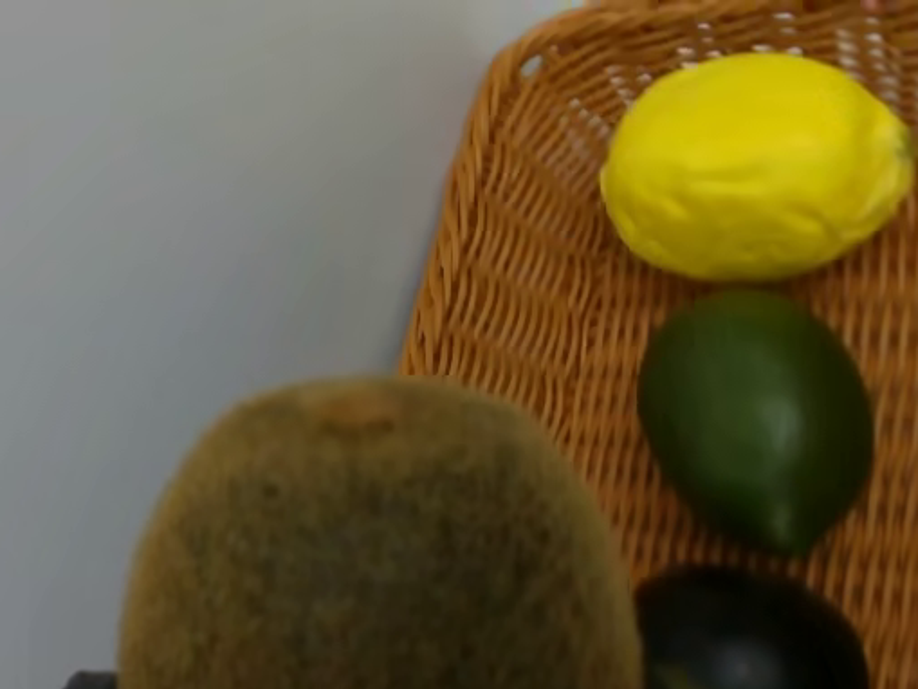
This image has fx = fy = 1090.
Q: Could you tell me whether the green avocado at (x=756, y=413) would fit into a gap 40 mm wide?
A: no
